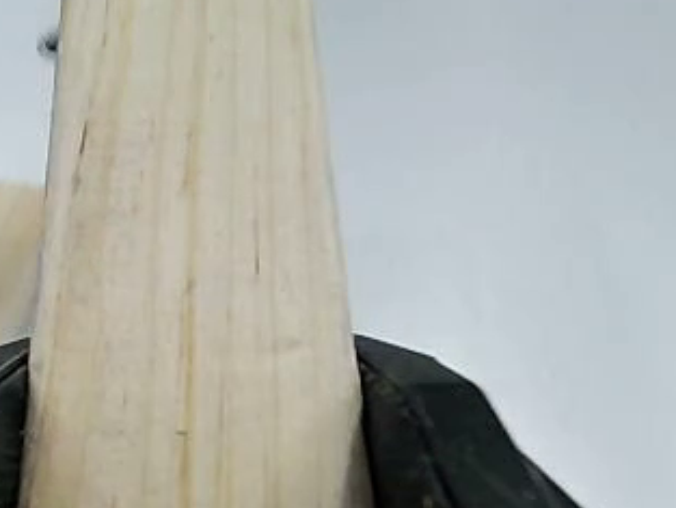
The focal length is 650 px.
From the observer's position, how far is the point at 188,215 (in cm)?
9.0

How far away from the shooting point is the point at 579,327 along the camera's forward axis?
0.23m

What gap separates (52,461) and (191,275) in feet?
0.10

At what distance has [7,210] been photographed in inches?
8.74

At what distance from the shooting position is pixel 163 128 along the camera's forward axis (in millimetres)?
96

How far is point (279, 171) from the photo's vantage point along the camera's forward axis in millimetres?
97

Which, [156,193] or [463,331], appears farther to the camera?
[463,331]

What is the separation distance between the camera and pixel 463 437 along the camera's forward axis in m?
0.07

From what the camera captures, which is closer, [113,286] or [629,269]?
[113,286]

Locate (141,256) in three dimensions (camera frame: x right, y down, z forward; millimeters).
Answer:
(-26, 0, 86)

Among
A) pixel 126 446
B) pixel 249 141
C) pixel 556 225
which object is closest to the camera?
pixel 126 446

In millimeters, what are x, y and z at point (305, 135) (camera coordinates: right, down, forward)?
(-5, -18, 102)

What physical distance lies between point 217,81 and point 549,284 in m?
0.18

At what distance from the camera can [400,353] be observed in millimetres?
89

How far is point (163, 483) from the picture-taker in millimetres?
70

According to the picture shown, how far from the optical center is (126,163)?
0.303ft

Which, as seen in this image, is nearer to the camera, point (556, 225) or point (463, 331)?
point (463, 331)

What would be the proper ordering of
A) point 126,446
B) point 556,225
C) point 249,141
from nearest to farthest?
point 126,446, point 249,141, point 556,225

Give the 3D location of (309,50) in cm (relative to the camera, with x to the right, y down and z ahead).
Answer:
(-0.5, -3.3, 11.2)

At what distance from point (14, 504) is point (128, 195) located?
4.4cm

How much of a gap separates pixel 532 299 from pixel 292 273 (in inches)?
6.70
